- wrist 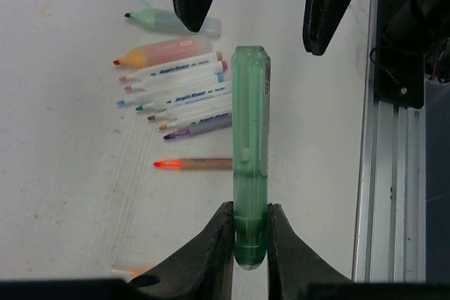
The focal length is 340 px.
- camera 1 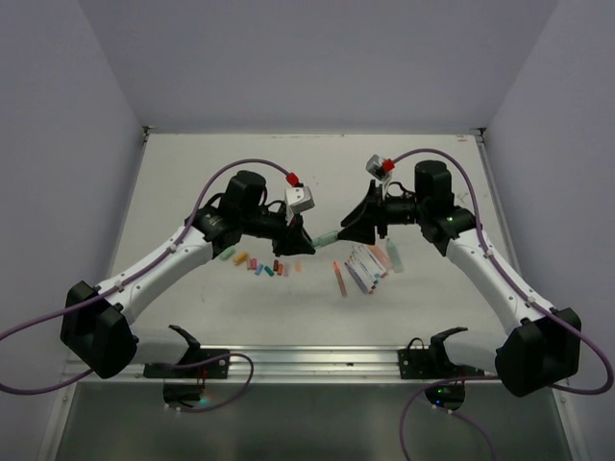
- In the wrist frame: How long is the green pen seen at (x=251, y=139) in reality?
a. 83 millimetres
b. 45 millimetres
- a
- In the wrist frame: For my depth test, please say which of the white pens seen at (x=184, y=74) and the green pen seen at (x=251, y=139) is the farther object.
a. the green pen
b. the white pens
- b
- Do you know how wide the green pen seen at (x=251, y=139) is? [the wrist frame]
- 13 millimetres
